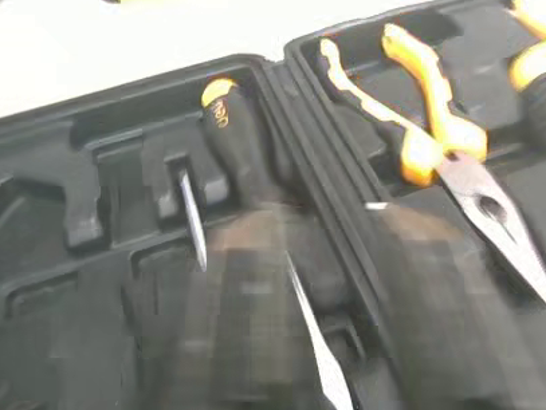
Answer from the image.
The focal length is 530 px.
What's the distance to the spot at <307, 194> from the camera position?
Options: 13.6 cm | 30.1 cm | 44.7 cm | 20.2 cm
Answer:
20.2 cm
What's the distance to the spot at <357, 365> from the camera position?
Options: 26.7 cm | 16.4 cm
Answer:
16.4 cm
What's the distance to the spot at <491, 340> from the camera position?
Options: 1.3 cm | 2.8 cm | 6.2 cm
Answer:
6.2 cm
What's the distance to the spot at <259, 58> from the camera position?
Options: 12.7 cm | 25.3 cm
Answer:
25.3 cm
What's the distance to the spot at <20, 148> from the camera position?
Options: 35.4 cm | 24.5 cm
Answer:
24.5 cm
